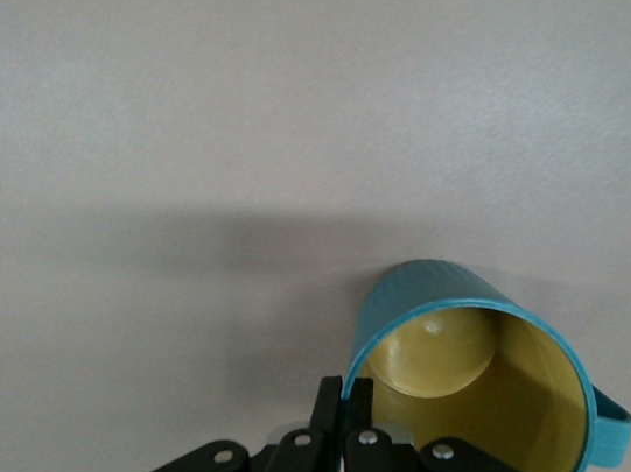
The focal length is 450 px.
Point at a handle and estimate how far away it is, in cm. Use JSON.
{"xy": [615, 423], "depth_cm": 16.3}
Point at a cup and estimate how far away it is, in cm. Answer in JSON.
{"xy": [462, 364], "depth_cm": 23.4}
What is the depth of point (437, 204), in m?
0.23
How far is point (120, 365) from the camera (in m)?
0.25
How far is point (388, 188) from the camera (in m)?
0.23
